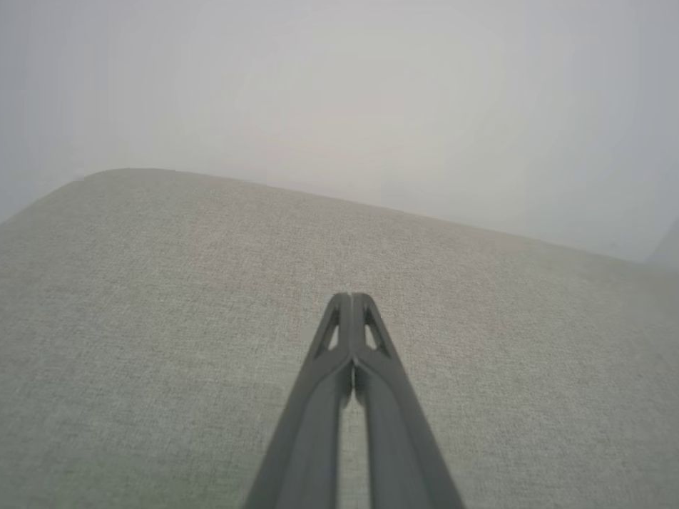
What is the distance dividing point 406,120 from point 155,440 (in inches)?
22.11

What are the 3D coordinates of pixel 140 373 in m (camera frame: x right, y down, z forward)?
(-0.118, 0.071, 0.213)

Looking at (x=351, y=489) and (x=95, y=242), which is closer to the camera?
(x=351, y=489)

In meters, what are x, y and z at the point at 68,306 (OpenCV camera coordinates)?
(-0.188, 0.036, 0.247)

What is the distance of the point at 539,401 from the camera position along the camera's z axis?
0.766 feet

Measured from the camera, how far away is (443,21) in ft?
1.65

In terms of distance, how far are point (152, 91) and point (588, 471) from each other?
28.69 inches

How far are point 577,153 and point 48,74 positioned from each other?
3.054 feet

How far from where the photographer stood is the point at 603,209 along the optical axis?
2.168 ft

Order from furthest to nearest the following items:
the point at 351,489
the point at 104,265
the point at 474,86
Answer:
the point at 474,86 > the point at 104,265 > the point at 351,489

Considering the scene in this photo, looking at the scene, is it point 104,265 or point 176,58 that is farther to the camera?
point 176,58

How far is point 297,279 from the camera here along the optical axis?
0.30 m

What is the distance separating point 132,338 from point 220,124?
1.566 feet

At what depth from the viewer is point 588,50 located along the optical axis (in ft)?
1.68

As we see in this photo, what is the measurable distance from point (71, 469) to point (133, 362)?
61 millimetres

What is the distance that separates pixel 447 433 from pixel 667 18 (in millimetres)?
706

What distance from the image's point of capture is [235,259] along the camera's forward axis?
310 millimetres

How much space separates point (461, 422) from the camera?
0.707 ft

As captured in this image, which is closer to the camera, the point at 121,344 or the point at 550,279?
the point at 121,344

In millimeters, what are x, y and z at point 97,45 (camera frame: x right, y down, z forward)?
(-389, -336, 551)

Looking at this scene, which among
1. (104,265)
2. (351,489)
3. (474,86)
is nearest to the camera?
(351,489)

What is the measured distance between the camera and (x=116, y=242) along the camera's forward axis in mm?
315

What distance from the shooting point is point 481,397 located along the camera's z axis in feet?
0.76
